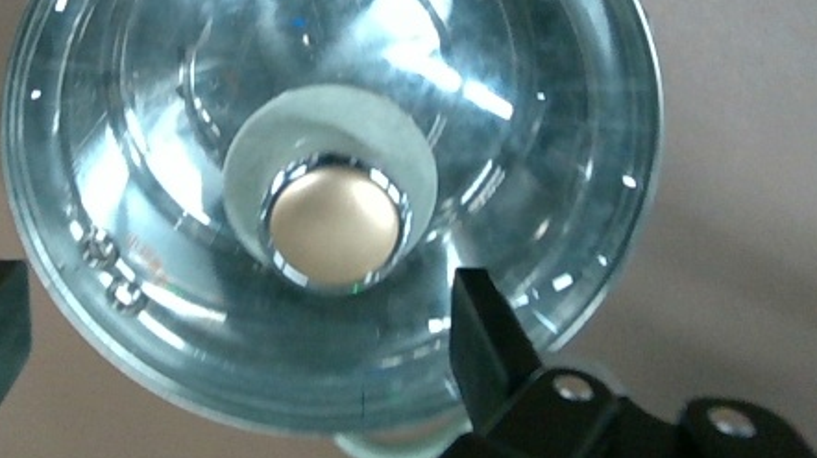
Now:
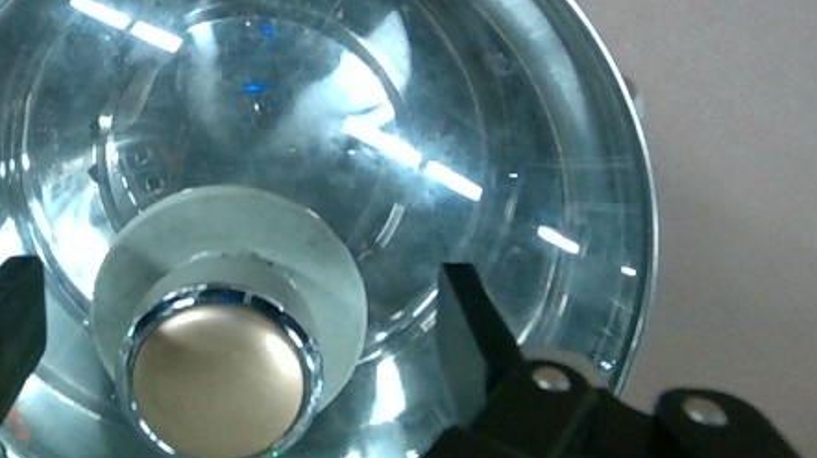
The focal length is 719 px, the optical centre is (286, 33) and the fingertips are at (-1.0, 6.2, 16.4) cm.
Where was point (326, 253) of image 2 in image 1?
[407, 136]
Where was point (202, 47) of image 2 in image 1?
out of view
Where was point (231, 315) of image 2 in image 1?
[341, 175]
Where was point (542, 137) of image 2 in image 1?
[568, 60]
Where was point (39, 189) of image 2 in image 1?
[135, 106]
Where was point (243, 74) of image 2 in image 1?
[302, 7]
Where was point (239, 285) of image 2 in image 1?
[346, 152]
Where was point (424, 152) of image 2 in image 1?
[463, 75]
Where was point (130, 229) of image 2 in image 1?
[256, 119]
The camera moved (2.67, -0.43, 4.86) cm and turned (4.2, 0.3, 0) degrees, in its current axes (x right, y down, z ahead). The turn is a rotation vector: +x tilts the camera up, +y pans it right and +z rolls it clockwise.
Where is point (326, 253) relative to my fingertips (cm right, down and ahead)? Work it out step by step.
Same point in image 1: (407, 136)
Lens distortion: small
With the camera's turn undone = (407, 136) rotated by (-4.2, -0.3, 0) degrees = (405, 190)
Disparity in x = 405 - 326 = 79 px
Pixels from centre = 405 - 286 = 119 px
Depth = (focal length × move right - pixels from centre × move ahead) / disparity = (719 × 2.67 - 119 × 4.86) / 79 = (1919.73 - 578.34) / 79 = 1341.39 / 79 = 17.0 cm
Right of the camera = (x - centre x) × depth / focal length = (326 - 286) × 17.0 / 719 = 0.9 cm
Down from the camera = (y - centre y) × depth / focal length = (253 - 33) × 17.0 / 719 = 5.2 cm
From the fingertips = (right, down, depth) - fingertips = (0.9, 5.2, 17.0) - (-1.0, 6.2, 16.4) = (1.9, -1.0, 0.6) cm
Would the fingertips close on that exact spot? maybe
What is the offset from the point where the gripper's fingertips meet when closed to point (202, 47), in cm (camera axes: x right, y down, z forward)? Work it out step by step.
Same point in image 1: out of view, so can't triangulate
Depth by eye ≈ 29.4 cm
Right of the camera = (x - centre x) × depth / focal length = (202 - 286) × 29.4 / 719 = -3.4 cm
Down from the camera = (y - centre y) × depth / focal length = (47 - 33) × 29.4 / 719 = 0.6 cm
From the fingertips = (right, down, depth) - fingertips = (-3.4, 0.6, 29.4) - (-1.0, 6.2, 16.4) = (-2.4, -5.6, 13.0) cm
Would the fingertips close on that exact spot? no
